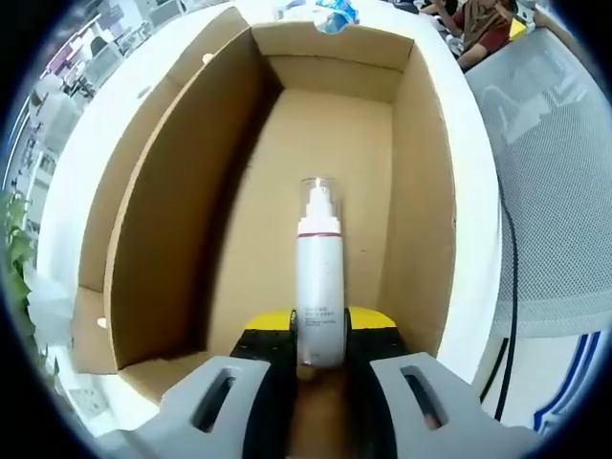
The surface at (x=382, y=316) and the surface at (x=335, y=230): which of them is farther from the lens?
I'd go with the surface at (x=335, y=230).
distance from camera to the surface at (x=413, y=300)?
The camera is 86mm from the surface at (x=413, y=300).
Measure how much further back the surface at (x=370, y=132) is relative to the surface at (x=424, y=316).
Something like 108mm.
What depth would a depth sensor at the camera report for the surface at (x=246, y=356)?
Roughly 60mm from the viewpoint.
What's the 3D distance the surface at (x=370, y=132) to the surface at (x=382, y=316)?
The distance is about 165mm.
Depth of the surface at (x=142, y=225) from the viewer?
Around 84mm.
